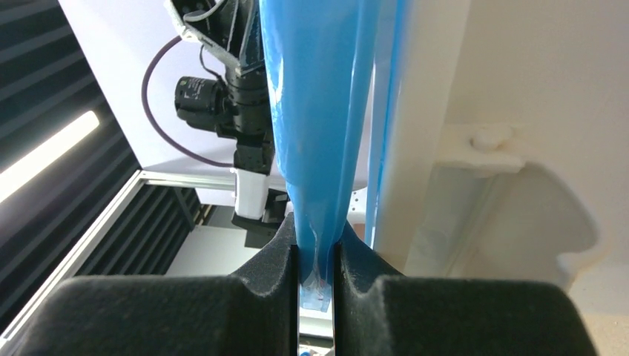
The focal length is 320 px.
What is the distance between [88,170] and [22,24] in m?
0.866

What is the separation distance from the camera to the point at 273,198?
0.682m

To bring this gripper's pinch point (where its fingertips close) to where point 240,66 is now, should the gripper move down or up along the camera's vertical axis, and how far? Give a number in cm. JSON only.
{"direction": "up", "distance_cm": 13.3}

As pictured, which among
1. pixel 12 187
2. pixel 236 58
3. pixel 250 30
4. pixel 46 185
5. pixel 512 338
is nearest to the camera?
pixel 512 338

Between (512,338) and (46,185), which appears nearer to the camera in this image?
(512,338)

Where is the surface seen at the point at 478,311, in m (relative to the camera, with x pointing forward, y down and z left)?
(0.032, 0.013, -0.016)

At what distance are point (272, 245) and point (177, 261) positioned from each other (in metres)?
3.348

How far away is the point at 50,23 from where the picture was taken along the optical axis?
5.549 feet

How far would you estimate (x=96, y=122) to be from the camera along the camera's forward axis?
2.051 meters

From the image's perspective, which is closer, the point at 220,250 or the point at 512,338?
the point at 512,338

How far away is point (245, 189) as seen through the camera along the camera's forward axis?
566mm

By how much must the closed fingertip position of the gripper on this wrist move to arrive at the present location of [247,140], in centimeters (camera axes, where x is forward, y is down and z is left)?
(29.4, -7.4, 9.9)

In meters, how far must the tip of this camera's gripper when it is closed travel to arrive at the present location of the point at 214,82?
0.322

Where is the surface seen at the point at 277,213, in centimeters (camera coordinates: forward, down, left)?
(67.5, 6.6, 8.9)

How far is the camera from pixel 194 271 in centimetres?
298.1

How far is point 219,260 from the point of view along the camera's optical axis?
3.047 metres

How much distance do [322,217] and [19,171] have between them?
6.927ft

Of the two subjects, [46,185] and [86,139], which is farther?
[86,139]

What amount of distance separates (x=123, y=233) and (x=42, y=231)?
0.651 metres

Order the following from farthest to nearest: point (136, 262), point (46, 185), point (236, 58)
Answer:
1. point (136, 262)
2. point (46, 185)
3. point (236, 58)

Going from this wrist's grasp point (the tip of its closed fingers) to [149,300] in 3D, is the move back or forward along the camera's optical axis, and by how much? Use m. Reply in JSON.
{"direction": "back", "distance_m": 0.117}

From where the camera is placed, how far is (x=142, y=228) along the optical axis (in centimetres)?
262.6

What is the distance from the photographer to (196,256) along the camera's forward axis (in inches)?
122.21

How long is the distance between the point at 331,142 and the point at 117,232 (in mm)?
2766

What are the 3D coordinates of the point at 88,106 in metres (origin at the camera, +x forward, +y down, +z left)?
(1.988, -0.478, 1.457)

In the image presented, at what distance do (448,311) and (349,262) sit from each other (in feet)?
0.194

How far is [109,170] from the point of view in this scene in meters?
2.239
